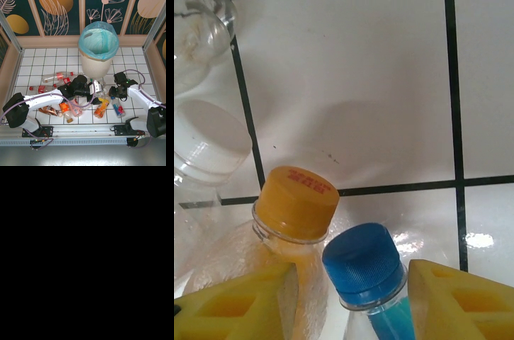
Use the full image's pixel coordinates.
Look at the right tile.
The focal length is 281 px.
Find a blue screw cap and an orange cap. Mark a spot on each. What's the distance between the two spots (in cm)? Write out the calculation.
Blue screw cap: at (364, 268), depth ≈ 10.6 cm
Orange cap: at (296, 202), depth ≈ 10.1 cm
Difference in the image plane ≈ 3.5 cm
Depth difference = 10.6 − 10.1 = 0.5 cm
Total distance = √(difference in the image plane² + depth difference²) = √(3.5² + 0.5²) = 3.5 cm
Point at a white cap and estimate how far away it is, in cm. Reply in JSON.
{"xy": [203, 145], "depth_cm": 10.2}
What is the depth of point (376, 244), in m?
0.109
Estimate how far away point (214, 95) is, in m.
0.143
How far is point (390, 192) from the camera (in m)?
0.139
